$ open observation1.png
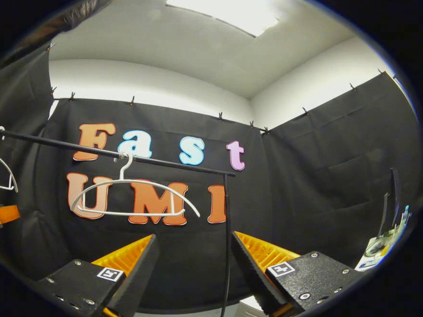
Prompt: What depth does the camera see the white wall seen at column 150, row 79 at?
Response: 6 ft.

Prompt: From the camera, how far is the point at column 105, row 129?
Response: That's 3 ft.

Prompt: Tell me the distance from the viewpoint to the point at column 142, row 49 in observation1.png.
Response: Close to 5 ft.

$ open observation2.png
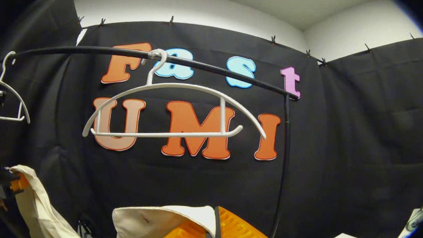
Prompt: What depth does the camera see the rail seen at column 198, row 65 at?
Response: That's 1 ft.

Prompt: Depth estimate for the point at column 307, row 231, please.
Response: That's 3 ft.

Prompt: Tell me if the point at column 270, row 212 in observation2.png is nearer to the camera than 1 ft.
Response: No.

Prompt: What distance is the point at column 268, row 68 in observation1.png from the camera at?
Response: Around 7 ft.

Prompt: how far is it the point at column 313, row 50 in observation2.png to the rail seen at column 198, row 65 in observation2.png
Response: About 8 ft apart.

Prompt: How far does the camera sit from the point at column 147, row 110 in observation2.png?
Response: The camera is 3 ft from the point at column 147, row 110 in observation2.png.

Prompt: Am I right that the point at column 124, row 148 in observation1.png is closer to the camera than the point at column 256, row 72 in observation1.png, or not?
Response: Yes.

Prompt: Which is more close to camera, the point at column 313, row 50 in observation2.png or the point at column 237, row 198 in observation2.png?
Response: The nearer one is the point at column 237, row 198 in observation2.png.

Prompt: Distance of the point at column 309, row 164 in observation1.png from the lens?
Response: Maybe 4 ft.

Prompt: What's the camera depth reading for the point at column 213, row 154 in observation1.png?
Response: Looks like 4 ft.

